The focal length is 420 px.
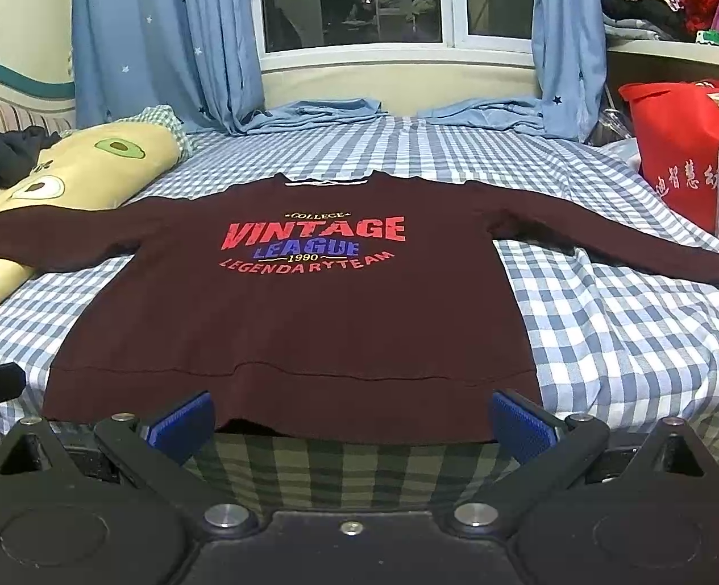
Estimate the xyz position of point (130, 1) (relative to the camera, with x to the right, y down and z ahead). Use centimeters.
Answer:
(-99.5, -127.2, 133.3)

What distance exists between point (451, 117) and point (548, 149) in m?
0.505

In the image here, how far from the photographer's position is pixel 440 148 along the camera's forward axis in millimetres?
1121

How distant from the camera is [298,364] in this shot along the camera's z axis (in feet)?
1.309

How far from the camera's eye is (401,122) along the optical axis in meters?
1.494

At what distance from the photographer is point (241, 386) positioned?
0.370 meters

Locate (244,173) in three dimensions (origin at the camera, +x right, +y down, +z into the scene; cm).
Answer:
(-29.4, -30.3, 102.7)

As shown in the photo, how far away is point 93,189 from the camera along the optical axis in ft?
2.673

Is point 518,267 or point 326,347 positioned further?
point 518,267

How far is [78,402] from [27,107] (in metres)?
1.626

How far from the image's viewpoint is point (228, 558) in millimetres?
45

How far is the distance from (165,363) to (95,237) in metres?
0.432

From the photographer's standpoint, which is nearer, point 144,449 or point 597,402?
point 144,449

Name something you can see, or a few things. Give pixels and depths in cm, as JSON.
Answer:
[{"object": "maroon sweatshirt", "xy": [302, 317], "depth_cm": 46.2}, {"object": "blue checked bedsheet", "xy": [630, 331], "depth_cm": 40.5}]

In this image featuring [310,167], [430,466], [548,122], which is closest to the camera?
[430,466]

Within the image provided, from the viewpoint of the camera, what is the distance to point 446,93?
5.233 ft

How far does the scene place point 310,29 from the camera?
1.599 m

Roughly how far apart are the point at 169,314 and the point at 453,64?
5.092 ft
